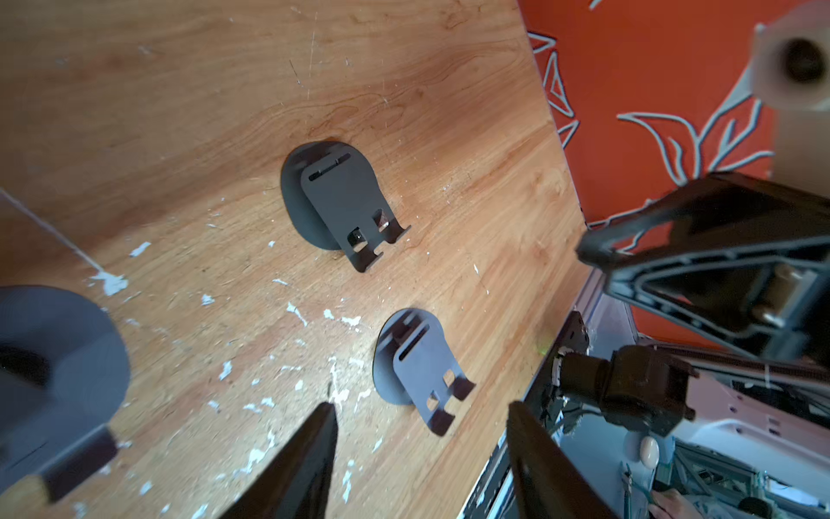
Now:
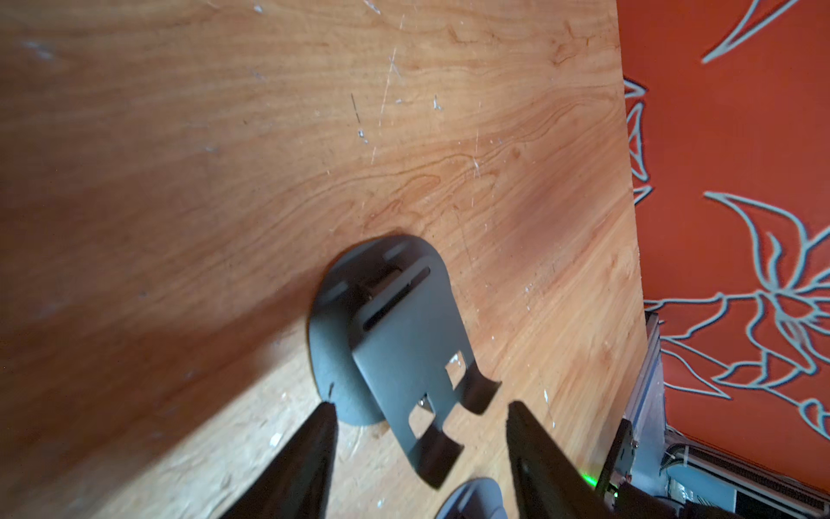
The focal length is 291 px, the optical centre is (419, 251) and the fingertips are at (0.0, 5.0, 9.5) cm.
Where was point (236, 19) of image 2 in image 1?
[221, 27]
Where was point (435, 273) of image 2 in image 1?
[354, 158]
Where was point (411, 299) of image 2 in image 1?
[339, 170]
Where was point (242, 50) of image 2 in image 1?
[225, 42]
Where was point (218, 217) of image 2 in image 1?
[225, 124]
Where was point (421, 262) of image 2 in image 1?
[342, 150]
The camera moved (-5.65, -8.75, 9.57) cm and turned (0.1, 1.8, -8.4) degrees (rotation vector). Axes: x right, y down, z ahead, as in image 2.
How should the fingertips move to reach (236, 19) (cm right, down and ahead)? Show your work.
Same point in image 1: (221, 27)
Lens distortion: small, but non-square pixels can throw off triangulation
Depth: about 9.8 cm
Right of the camera: about -6.2 cm
Down from the camera: about -7.3 cm
Offset = (right, down, depth) - fingertips = (-6.2, -7.3, 9.8) - (0.0, 5.0, 9.5) = (-6.2, -12.3, 0.3) cm
Between the fingers? no
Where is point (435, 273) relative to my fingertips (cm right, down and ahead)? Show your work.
Same point in image 1: (354, 158)
Lens distortion: small, but non-square pixels can throw off triangulation
Depth: about 14.0 cm
Right of the camera = (x - centre x) * depth / focal length = (435 - 419) * 14.0 / 291 = 0.8 cm
Down from the camera = (y - centre y) * depth / focal length = (273 - 251) * 14.0 / 291 = 1.1 cm
Offset = (right, down, depth) - fingertips = (0.8, 1.1, 14.0) - (0.0, 5.0, 9.5) = (0.8, -3.9, 4.5) cm
Between the fingers? no
